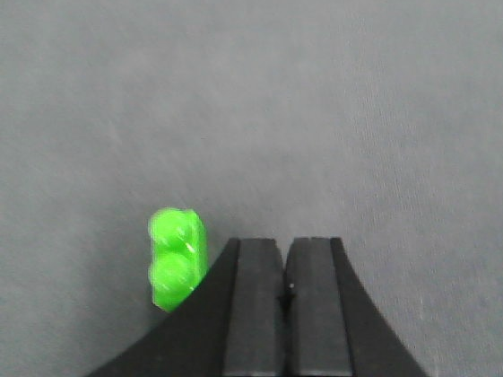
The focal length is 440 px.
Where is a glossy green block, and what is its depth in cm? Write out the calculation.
Location: (180, 265)
Opposite edges: (152, 259), (207, 259)
Size in pixels = 207 - 152 = 55 px
Real size ≈ 4.0 cm
Distance from the camera = focal length * real size / size in pixels = 440 * 4.0 / 55 = 32.0 cm
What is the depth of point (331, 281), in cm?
9.3
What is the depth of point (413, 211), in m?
0.367
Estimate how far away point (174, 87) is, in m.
0.424
